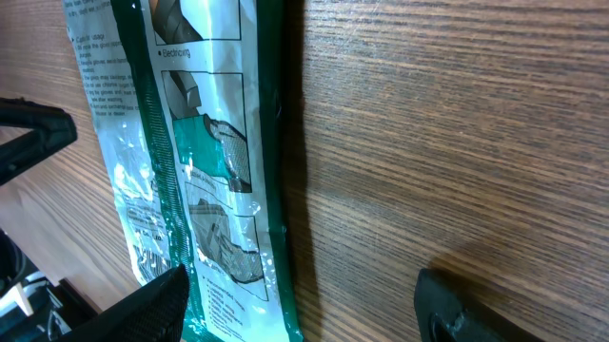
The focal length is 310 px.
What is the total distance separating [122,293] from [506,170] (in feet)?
1.050

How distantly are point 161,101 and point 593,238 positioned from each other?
0.141 metres

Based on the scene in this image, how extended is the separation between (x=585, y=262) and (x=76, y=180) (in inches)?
12.27

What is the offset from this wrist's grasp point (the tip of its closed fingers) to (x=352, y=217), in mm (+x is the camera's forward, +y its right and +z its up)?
(10, 18, 19)

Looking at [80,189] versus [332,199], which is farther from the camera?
[80,189]

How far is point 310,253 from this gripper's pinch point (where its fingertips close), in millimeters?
28

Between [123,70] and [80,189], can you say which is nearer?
[123,70]

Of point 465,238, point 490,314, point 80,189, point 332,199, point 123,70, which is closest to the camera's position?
point 490,314

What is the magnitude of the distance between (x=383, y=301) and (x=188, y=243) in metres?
0.093

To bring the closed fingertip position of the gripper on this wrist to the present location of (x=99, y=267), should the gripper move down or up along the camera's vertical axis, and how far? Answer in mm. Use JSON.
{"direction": "down", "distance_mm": 60}

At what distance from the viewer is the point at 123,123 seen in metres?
0.151

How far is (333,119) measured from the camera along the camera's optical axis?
0.097m

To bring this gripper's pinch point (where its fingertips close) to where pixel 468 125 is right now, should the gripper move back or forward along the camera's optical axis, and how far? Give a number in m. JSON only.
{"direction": "back", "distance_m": 0.019}

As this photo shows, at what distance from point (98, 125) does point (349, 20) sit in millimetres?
146

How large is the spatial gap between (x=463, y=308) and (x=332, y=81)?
68 millimetres

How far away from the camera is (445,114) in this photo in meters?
0.078

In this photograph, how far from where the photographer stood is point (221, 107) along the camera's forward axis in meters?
0.100

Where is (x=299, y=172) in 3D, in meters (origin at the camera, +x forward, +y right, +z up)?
(0.112, -0.001, -0.001)

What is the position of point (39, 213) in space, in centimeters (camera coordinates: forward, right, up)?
(36.7, -31.5, -5.2)

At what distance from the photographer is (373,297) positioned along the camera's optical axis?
0.365 ft

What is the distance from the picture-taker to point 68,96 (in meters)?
0.207

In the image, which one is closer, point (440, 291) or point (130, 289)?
point (440, 291)

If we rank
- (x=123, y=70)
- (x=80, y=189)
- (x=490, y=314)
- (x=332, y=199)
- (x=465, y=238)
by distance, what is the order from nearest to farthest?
(x=490, y=314) → (x=465, y=238) → (x=332, y=199) → (x=123, y=70) → (x=80, y=189)

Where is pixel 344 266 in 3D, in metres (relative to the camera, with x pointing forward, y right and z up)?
(0.114, 0.016, -0.036)

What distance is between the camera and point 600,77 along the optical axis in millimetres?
60

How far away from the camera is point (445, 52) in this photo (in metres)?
0.074

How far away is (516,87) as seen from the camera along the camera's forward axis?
6.8 cm
